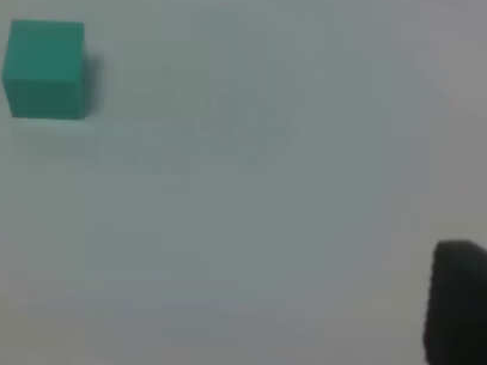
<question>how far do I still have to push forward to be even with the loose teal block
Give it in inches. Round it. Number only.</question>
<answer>10</answer>
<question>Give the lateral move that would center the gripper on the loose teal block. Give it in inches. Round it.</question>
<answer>2 to the left</answer>
